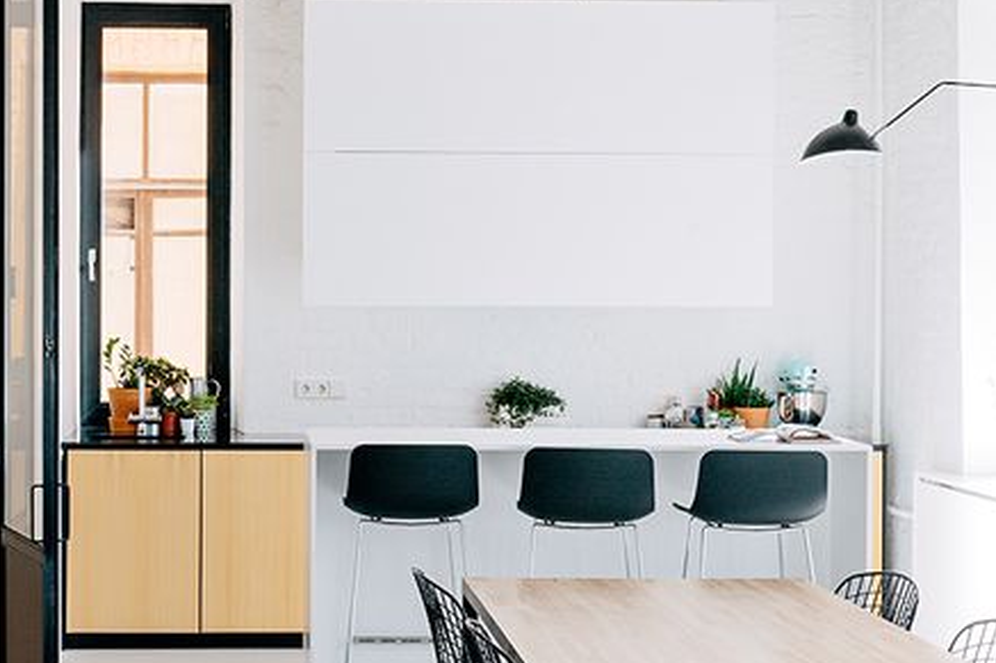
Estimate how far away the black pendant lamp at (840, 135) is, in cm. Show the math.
Opposite edges: (799, 159), (880, 149)
Actual size ≈ 26.2 cm
Size in the image = √((880 − 799)² + (159 − 149)²) = 82 px
Focal length ≈ 1910 px
Depth = focal length × actual size / size in the image = 1910 × 26.2 / 82 = 610.3 cm
